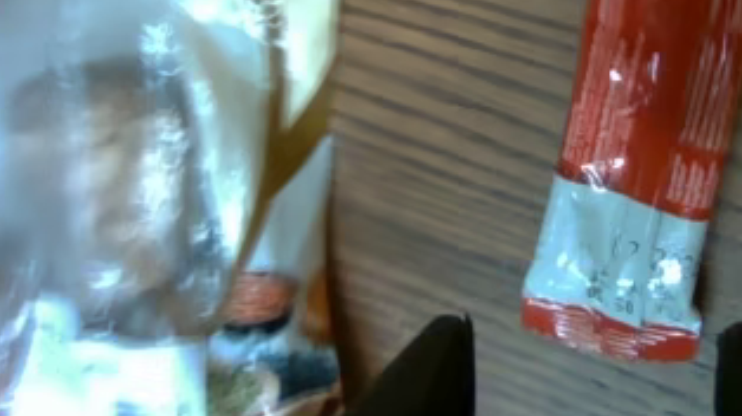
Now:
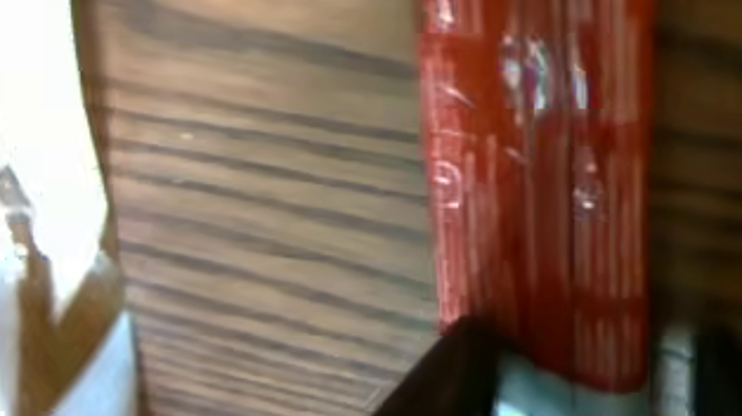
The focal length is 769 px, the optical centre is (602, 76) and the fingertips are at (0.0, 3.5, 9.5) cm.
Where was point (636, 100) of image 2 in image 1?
out of view
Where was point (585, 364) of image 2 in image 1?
[676, 195]
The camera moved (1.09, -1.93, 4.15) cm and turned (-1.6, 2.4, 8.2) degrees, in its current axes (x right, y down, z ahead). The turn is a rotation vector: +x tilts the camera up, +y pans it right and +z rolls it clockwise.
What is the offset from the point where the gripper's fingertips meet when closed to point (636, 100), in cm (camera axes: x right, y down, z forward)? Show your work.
Match in image 1: out of view, so can't triangulate
Depth ≈ 8.4 cm
Right of the camera = (x - centre x) × depth / focal length = (636 - 602) × 8.4 / 769 = 0.4 cm
Down from the camera = (y - centre y) × depth / focal length = (100 - 76) × 8.4 / 769 = 0.3 cm
Offset = (right, down, depth) - fingertips = (0.4, 0.3, 8.4) - (0.0, 3.5, 9.5) = (0.4, -3.2, -1.1) cm
Between the fingers? no
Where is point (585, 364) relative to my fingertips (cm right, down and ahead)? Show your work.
Match in image 1: (676, 195)
Lens distortion: small
Corrected for the turn = (676, 195) rotated by (1.6, -2.4, -8.2) degrees = (658, 163)
Parallax in y = 163 - 364 = -201 px
Pixels from centre = 163 - 76 = 87 px
Depth = (focal length × move down - pixels from centre × move ahead) / parallax = (769 × (-1.93) - 87 × 4.15) / (-201) = (-1484.17 - 361.05) / (-201) = -1845.22 / (-201) = 9.2 cm
Right of the camera = (x - centre x) × depth / focal length = (585 - 602) × 9.2 / 769 = -0.2 cm
Down from the camera = (y - centre y) × depth / focal length = (364 - 76) × 9.2 / 769 = 3.4 cm
Offset = (right, down, depth) - fingertips = (-0.2, 3.4, 9.2) - (0.0, 3.5, 9.5) = (-0.2, -0.1, -0.3) cm
Between the fingers? yes
